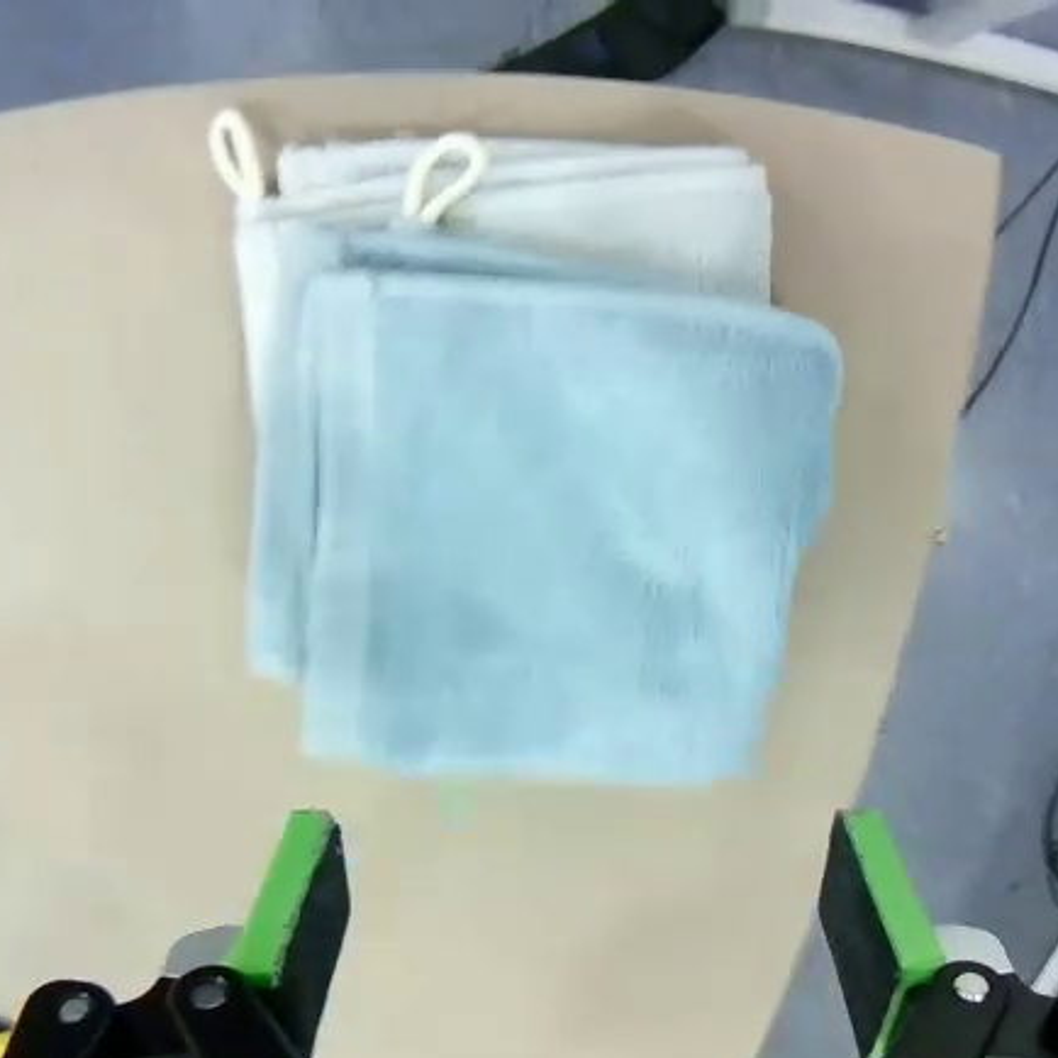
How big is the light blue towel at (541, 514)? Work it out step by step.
Actual size ≈ 16.0 cm
Endpoints: (518, 772), (562, 281)
Size in pixels = √((562 − 518)² + (772 − 281)²) = 493 px
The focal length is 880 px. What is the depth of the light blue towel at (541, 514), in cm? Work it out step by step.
Depth = focal length × actual size ÷ size in pixels = 880 × 16.0 ÷ 493 = 28.6 cm
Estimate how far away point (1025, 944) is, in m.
1.592
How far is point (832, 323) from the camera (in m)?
0.286
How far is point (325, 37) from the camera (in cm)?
97.9
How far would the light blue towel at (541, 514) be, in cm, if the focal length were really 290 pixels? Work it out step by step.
Depth = focal length × actual size ÷ size in pixels = 290 × 16.0 ÷ 493 = 9.4 cm
